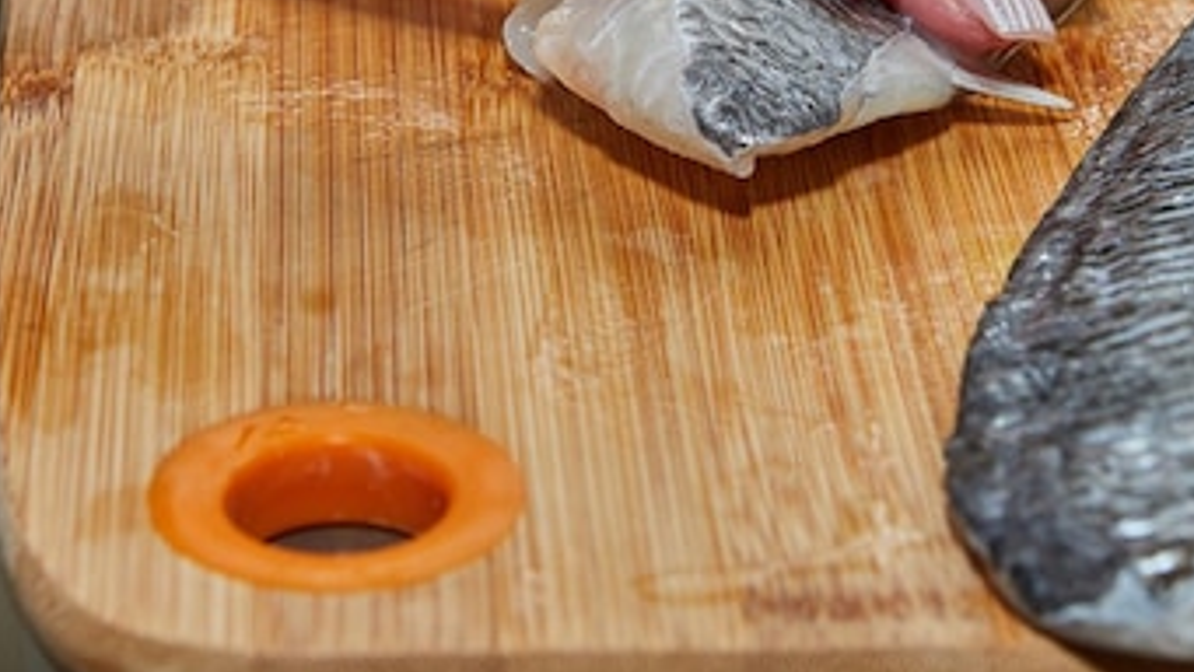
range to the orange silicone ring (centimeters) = 54.1
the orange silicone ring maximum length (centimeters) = 4.9
